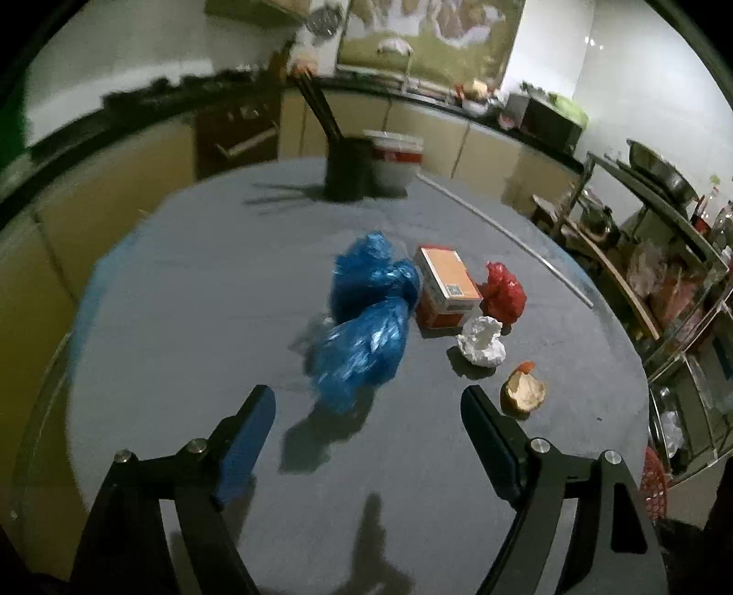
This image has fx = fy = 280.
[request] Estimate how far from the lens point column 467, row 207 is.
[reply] 538 millimeters
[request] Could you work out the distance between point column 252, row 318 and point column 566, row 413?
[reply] 343 millimeters
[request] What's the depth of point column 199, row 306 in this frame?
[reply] 246 millimeters
